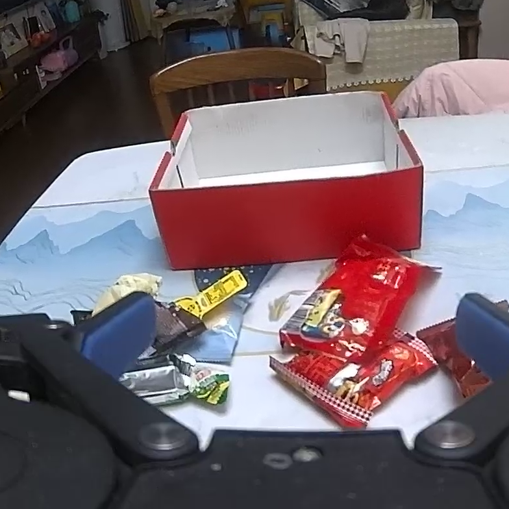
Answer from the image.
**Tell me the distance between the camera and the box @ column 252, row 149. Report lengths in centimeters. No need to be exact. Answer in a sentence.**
Measured from the camera, the box @ column 252, row 149 is 68 cm away.

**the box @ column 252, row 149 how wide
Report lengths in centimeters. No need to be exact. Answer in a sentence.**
Edge to edge, the box @ column 252, row 149 spans 27 cm.

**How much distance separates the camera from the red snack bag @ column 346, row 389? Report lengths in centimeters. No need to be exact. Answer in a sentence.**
The camera is separated from the red snack bag @ column 346, row 389 by 35 cm.

